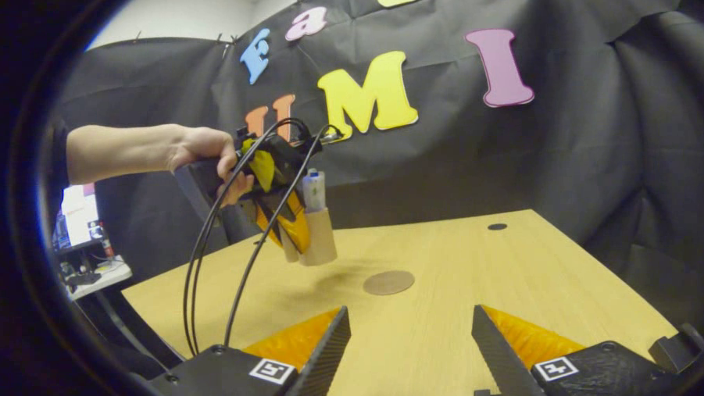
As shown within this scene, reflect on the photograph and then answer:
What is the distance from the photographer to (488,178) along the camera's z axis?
2.161 ft

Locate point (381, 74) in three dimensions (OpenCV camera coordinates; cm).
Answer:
(7.9, -48.2, 76.6)

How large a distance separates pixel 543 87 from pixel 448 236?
0.573 meters

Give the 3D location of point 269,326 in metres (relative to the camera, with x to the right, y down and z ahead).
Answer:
(-0.147, 0.228, 0.339)

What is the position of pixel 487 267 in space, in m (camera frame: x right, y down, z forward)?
(0.233, 0.142, 0.378)

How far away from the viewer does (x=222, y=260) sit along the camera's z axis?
84.1 centimetres

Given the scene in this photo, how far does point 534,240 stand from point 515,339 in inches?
18.05

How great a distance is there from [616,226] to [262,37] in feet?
6.156

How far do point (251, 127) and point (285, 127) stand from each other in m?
0.267

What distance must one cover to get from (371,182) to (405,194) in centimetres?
12.8

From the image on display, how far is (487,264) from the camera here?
1.280 feet

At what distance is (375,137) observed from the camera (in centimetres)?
80.9

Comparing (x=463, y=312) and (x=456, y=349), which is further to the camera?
(x=463, y=312)

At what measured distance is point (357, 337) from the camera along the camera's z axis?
281 millimetres

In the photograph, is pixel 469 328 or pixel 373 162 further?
pixel 373 162

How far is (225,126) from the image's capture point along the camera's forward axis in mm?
1227

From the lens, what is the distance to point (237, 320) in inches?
14.54

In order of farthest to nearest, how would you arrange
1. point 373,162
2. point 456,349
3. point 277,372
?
point 373,162, point 456,349, point 277,372

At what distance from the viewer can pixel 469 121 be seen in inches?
25.14

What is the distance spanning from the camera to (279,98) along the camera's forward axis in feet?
3.400

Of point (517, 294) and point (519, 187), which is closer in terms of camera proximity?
point (517, 294)

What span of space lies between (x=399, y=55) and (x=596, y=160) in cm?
74.5

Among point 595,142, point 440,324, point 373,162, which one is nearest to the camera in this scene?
point 440,324
